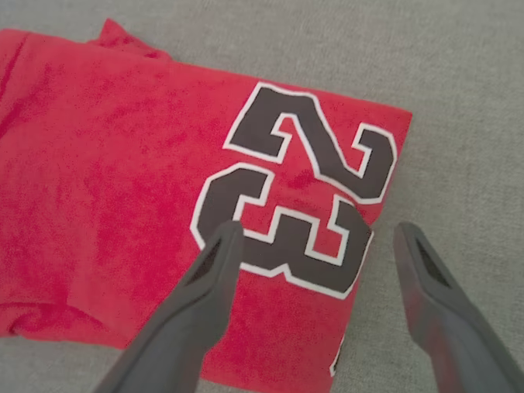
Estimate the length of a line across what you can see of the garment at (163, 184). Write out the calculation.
Actual size ≈ 14.9 cm
Opposite edges: (115, 346), (199, 66)
Size in the image = √((199 − 115)² + (346 − 66)²) = 292 px
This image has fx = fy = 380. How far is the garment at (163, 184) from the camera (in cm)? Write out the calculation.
Depth = focal length × actual size / size in the image = 380 × 14.9 / 292 = 19.4 cm
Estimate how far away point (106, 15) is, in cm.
27.4
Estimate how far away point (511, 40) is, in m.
0.250
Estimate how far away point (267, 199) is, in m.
0.169
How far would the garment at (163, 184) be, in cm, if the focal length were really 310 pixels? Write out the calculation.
Depth = focal length × actual size / size in the image = 310 × 14.9 / 292 = 15.8 cm
